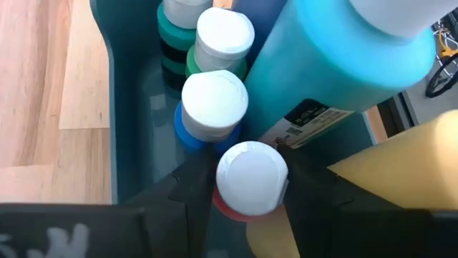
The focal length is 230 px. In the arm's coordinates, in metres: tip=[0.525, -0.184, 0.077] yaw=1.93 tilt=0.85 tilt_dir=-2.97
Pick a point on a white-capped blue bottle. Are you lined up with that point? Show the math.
White-capped blue bottle: pixel (213, 106)
Where the gripper would land if lowered straight down: (249, 169)
Offset right in the picture: about -0.021 m
Offset up in the picture: about 0.019 m
Picture right, in the arm's axes = (cos(yaw), sin(yaw)) = (cos(1.93), sin(1.93)) = (-0.352, 0.936)
Picture up, in the arm's axes = (-sin(yaw), cos(yaw)) = (-0.936, -0.352)
Move = offset right * picture right + offset up * picture up = -0.021 * (-0.352, 0.936) + 0.019 * (-0.936, -0.352) = (-0.010, -0.026) m
Target = tip + move = (0.525, -0.184) + (-0.010, -0.026) = (0.515, -0.210) m
Distance to move = sqrt((-0.010)^2 + (-0.026)^2) = 0.028 m
Lined up (within 0.02 m)? 0.028 >= 0.02, so no
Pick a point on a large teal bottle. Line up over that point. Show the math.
Large teal bottle: pixel (336, 64)
Where the gripper would land if lowered straight down: (249, 169)
Offset right in the picture: about 0.009 m
Offset up in the picture: about 0.014 m
Picture right, in the arm's axes = (cos(yaw), sin(yaw)) = (cos(1.93), sin(1.93)) = (-0.352, 0.936)
Picture up, in the arm's axes = (-sin(yaw), cos(yaw)) = (-0.936, -0.352)
Move = offset right * picture right + offset up * picture up = 0.009 * (-0.352, 0.936) + 0.014 * (-0.936, -0.352) = (-0.016, 0.003) m
Target = tip + move = (0.525, -0.184) + (-0.016, 0.003) = (0.509, -0.181) m
Distance to move = sqrt((-0.016)^2 + 0.003^2) = 0.016 m
Already lined up (within 0.02 m)? 0.016 < 0.02, so yes
